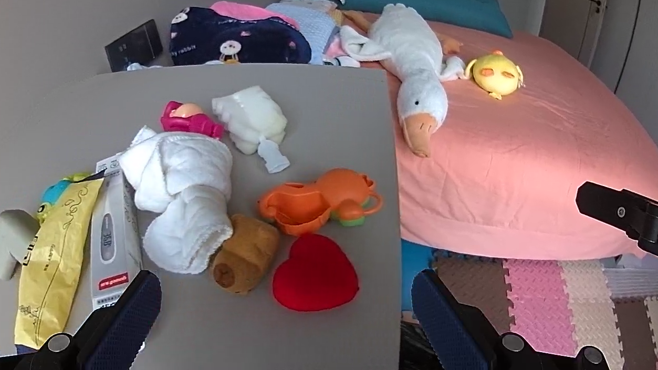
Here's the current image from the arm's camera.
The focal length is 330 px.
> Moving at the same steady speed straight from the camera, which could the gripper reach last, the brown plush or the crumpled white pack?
the crumpled white pack
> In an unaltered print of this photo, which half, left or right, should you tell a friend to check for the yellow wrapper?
left
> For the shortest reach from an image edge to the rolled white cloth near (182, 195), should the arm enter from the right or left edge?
left
